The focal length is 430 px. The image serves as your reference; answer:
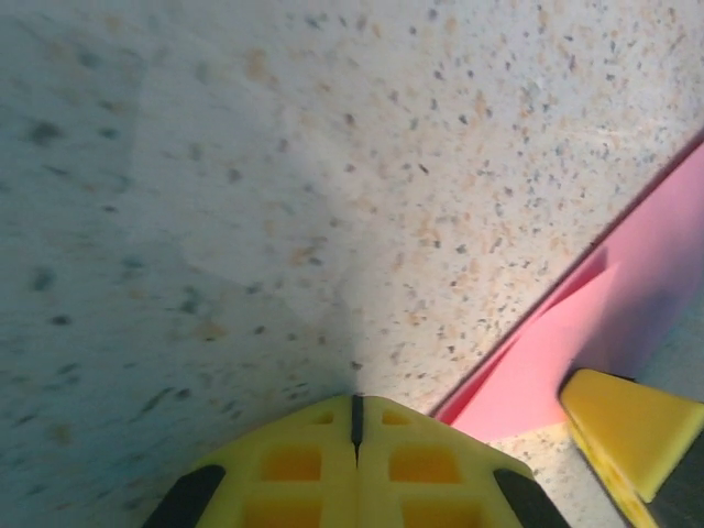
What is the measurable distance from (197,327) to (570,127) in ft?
0.36

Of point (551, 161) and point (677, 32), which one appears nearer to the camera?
point (551, 161)

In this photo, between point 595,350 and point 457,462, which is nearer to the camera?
point 457,462

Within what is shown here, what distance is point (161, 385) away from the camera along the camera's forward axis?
6.8 centimetres

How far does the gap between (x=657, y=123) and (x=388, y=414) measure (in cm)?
14.5

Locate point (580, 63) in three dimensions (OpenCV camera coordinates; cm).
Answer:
(6.1, -5.4, 11.4)

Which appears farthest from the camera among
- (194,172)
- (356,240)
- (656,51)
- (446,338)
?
(656,51)

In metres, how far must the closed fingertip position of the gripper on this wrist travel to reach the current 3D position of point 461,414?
0.04

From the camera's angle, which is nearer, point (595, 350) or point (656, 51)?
point (656, 51)

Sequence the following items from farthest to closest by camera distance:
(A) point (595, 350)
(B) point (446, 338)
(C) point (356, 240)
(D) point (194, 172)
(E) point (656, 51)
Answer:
1. (A) point (595, 350)
2. (E) point (656, 51)
3. (B) point (446, 338)
4. (C) point (356, 240)
5. (D) point (194, 172)

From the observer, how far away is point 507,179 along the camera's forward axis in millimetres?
107

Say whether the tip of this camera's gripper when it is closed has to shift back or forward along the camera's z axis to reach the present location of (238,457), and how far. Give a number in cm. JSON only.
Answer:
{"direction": "back", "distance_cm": 2.6}

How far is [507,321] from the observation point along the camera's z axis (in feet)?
0.41

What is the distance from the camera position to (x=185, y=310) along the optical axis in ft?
0.22

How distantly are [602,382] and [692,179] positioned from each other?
0.11 meters

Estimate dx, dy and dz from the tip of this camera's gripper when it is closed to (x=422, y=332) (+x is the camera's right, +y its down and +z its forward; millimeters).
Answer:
(16, -18, 9)

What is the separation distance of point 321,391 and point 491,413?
6.8 centimetres

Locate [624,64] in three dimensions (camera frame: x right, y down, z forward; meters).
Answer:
(0.082, -0.060, 0.127)

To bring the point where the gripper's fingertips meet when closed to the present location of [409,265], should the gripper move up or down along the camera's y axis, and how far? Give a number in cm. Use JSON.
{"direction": "up", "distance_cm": 3.4}

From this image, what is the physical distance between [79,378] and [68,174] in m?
0.03

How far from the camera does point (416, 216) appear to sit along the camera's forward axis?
0.301 feet

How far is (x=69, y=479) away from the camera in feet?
0.21

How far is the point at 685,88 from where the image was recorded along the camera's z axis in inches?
6.17

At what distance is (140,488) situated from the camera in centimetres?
7.0

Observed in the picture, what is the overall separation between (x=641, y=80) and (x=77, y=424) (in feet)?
0.57

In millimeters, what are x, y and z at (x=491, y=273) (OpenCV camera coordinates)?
(37, 3, 113)

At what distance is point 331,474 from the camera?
0.205 feet
